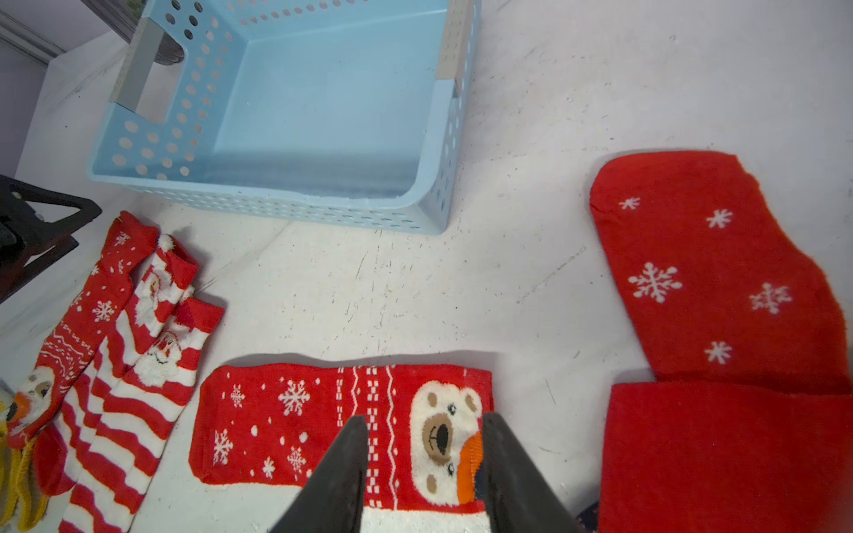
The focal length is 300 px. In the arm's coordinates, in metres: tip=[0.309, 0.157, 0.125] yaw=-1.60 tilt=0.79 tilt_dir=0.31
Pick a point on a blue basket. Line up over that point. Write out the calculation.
Blue basket: pixel (312, 126)
Going straight down, the gripper lands at: (470, 394)
Error right in the picture ≈ -0.145 m
Error up in the picture ≈ 0.215 m
Picture right, in the arm's axes = (cos(yaw), sin(yaw)) = (cos(-1.60), sin(-1.60)) = (-0.029, -1.000)
Picture up, in the arm's axes = (-sin(yaw), cos(yaw)) = (1.000, -0.029)
Move = error right * picture right + error up * picture up = -0.145 * (-0.029, -1.000) + 0.215 * (1.000, -0.029) = (0.219, 0.139) m
Target = tip + move = (0.309, 0.157) + (0.219, 0.139) = (0.528, 0.296) m
Distance to move = sqrt(0.219^2 + 0.139^2) = 0.259 m
Lined up already (within 0.02 m)? 0.259 >= 0.02, so no
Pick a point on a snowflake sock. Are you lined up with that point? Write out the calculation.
Snowflake sock: pixel (735, 315)
Going straight down, the gripper lands at: (470, 394)
Error right in the picture ≈ 0.141 m
Error up in the picture ≈ 0.042 m
Picture right, in the arm's axes = (cos(yaw), sin(yaw)) = (cos(-1.60), sin(-1.60)) = (-0.029, -1.000)
Picture up, in the arm's axes = (-sin(yaw), cos(yaw)) = (1.000, -0.029)
Move = error right * picture right + error up * picture up = 0.141 * (-0.029, -1.000) + 0.042 * (1.000, -0.029) = (0.038, -0.142) m
Target = tip + move = (0.309, 0.157) + (0.038, -0.142) = (0.347, 0.015) m
Distance to move = sqrt(0.038^2 + (-0.142)^2) = 0.147 m
Lined up (within 0.02 m)? 0.147 >= 0.02, so no
